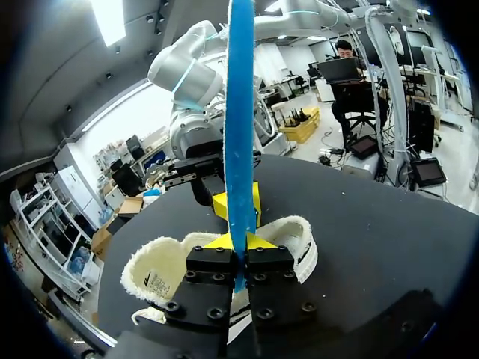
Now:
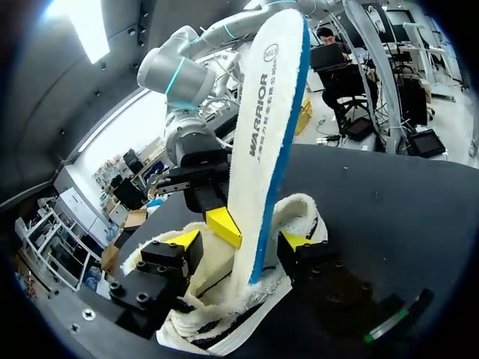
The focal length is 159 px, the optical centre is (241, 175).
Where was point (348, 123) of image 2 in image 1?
[353, 139]
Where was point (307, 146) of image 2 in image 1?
[310, 164]
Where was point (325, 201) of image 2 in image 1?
[320, 225]
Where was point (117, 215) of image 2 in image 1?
[112, 199]
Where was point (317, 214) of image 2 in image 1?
[311, 239]
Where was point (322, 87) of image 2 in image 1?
[332, 99]
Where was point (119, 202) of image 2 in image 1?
[116, 186]
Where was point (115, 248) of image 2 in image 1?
[107, 232]
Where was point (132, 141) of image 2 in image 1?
[136, 127]
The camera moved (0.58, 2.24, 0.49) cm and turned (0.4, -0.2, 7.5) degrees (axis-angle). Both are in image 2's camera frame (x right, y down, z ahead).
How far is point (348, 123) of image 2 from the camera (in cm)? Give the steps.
Same point in image 1: (353, 139)
Lens distortion: too large to triangulate
Depth ≈ 149.3 cm
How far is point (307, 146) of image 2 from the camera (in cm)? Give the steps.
Same point in image 1: (310, 164)
Lens distortion: too large to triangulate
Depth ≈ 32.3 cm
